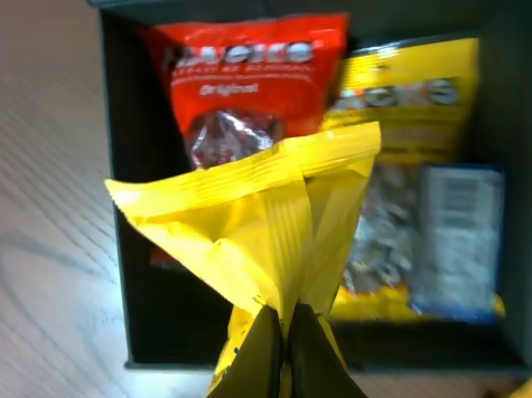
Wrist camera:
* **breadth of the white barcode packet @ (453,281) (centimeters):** 4
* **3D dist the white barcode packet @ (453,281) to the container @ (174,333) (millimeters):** 156
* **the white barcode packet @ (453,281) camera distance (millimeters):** 173
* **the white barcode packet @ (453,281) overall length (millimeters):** 75
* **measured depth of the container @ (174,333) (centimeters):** 21
